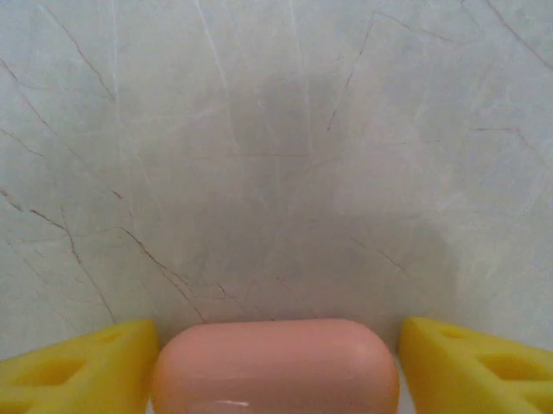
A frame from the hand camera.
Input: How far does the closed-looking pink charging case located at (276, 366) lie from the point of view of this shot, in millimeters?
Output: Estimated at 74 mm.
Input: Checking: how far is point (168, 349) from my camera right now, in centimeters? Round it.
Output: It's about 8 cm away.
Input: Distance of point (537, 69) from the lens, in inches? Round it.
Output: Approximately 3 in.
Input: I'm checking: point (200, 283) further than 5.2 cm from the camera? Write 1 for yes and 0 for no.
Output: 1
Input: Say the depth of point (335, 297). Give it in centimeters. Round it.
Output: 9 cm from the camera.
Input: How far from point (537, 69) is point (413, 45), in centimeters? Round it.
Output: Close to 3 cm.
